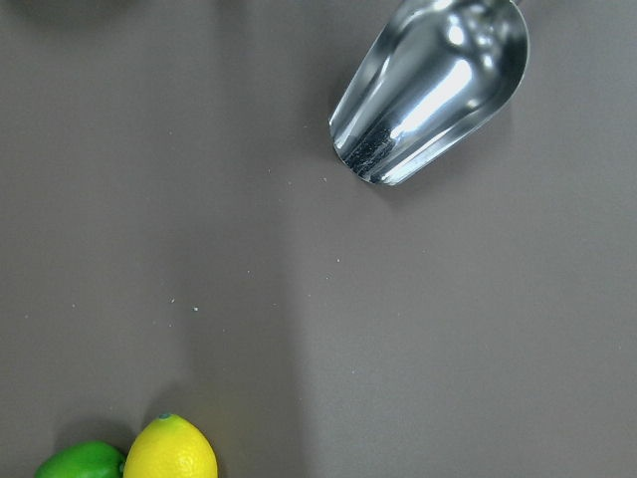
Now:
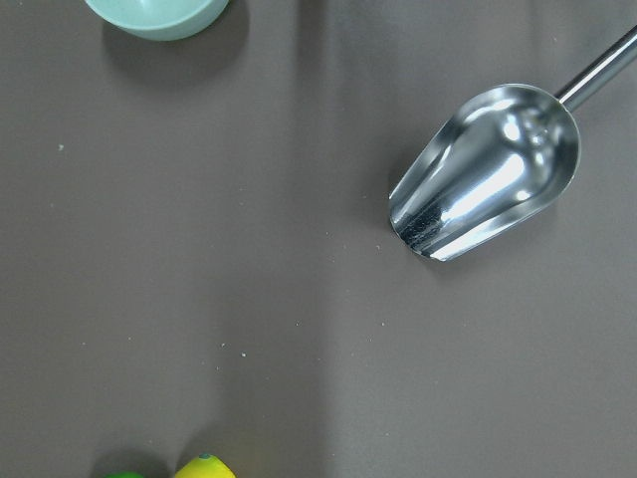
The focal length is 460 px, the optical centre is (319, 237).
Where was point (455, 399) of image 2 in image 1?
[419, 329]
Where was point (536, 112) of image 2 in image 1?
[481, 8]
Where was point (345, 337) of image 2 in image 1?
[300, 278]
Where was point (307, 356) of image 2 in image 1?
[262, 302]
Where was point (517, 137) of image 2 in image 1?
[461, 41]
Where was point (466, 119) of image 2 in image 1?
[403, 25]
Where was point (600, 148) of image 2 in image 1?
[554, 45]
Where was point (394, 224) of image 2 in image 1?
[339, 151]
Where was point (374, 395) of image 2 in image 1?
[336, 335]
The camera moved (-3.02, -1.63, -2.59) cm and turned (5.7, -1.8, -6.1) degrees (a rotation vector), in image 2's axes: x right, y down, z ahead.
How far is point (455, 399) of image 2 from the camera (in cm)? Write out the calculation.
Same point in image 1: (419, 329)
Lens distortion: small
With the camera's turn undone = (419, 329) rotated by (-5.7, 1.8, 6.1) degrees = (424, 390)
Shift in x = 424 - 455 = -31 px
Pixels from centre = 424 - 319 = 105 px
Depth = (focal length * move right - pixels from centre * move ahead) / shift = (460 * (-3.02) - 105 * (-2.59)) / (-31) = (-1389.2 - (-271.95)) / (-31) = -1117.25 / (-31) = 36.0 cm
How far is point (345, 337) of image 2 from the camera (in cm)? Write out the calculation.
Same point in image 1: (300, 278)
Lens distortion: small
With the camera's turn undone = (300, 278) rotated by (-5.7, 1.8, 6.1) degrees = (308, 323)
Shift in x = 308 - 345 = -37 px
Pixels from centre = 308 - 319 = -11 px
Depth = (focal length * move right - pixels from centre * move ahead) / shift = (460 * (-3.02) - (-11) * (-2.59)) / (-37) = (-1389.2 - 28.49) / (-37) = -1417.69 / (-37) = 38.3 cm
